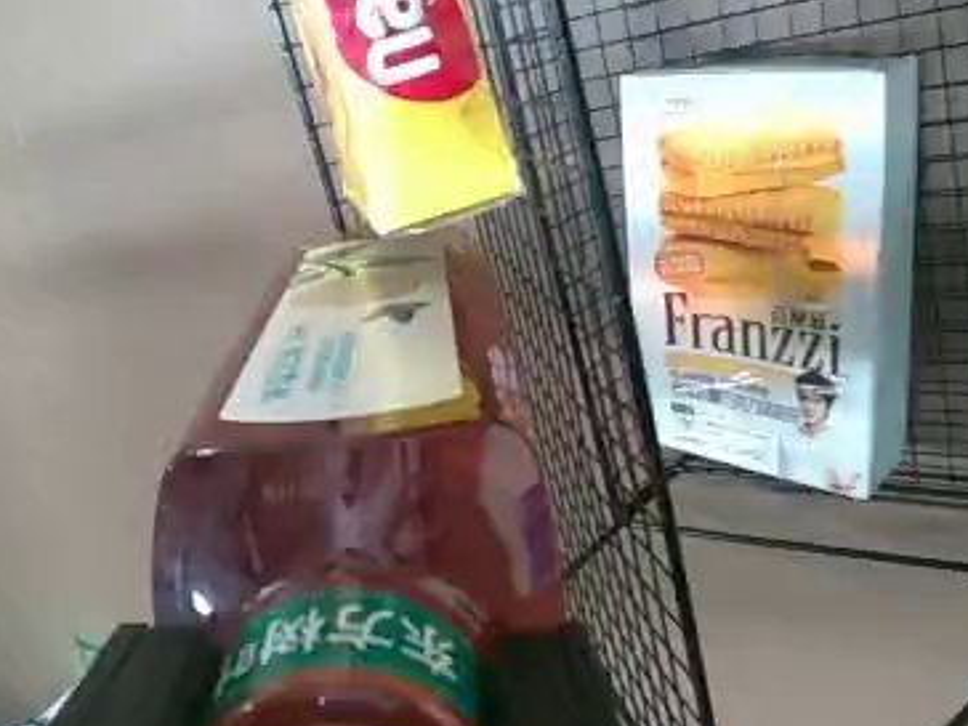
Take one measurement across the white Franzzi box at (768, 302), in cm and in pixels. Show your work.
Physical size ≈ 15.7 cm
Edges: (768, 62), (768, 472)
Size in the image = 472 − 62 = 410 px
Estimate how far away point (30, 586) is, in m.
1.174
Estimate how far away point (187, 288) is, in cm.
71.8
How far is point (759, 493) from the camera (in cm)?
47.1
